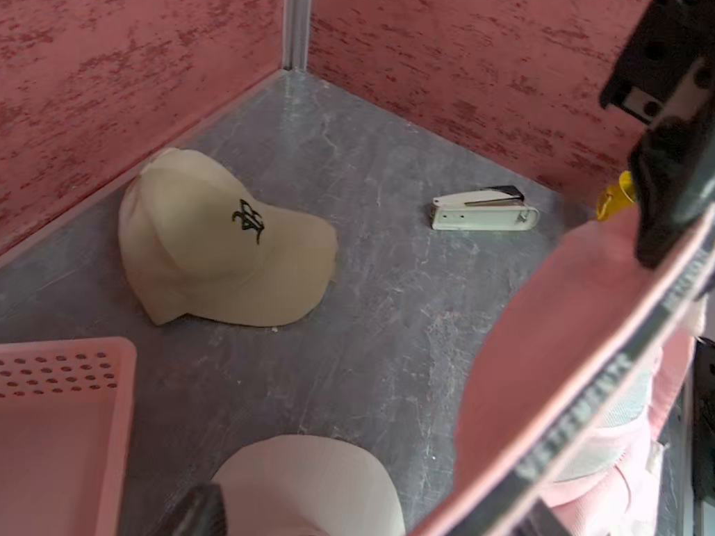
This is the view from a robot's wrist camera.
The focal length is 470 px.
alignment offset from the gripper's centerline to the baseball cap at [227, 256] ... left by 5.4 inches and down by 5.9 inches
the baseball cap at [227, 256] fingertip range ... 16.5 inches
